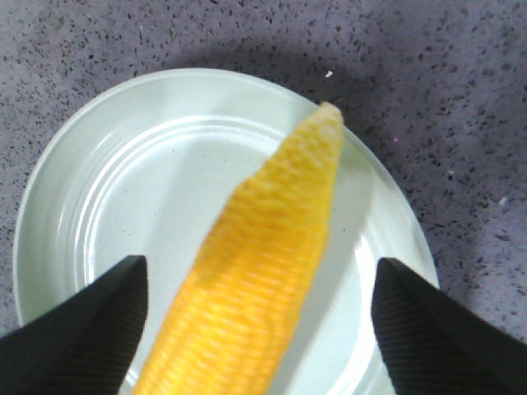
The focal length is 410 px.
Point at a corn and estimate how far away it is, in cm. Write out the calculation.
Position in the image: (227, 329)
Endpoints: (206, 237), (310, 285)
Apparent size = √((310 − 206)² + (285 − 237)²) = 115 px
Real size ≈ 3.8 cm
Depth = focal length × real size ÷ apparent size = 410 × 3.8 ÷ 115 = 13.5 cm
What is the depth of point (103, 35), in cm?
20.4
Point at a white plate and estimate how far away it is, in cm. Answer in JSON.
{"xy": [136, 177], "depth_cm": 19.3}
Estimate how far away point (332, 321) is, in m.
0.167
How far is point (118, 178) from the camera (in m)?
0.196
